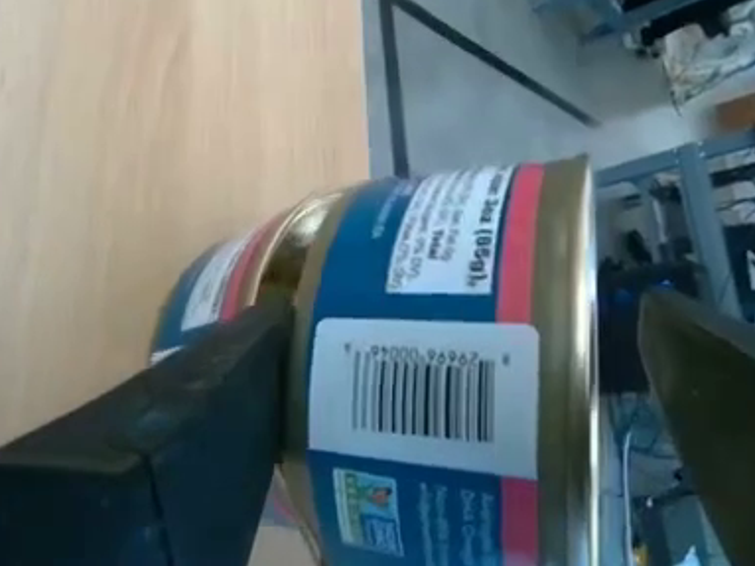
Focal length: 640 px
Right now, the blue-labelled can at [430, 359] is 2 cm from the gripper tips.
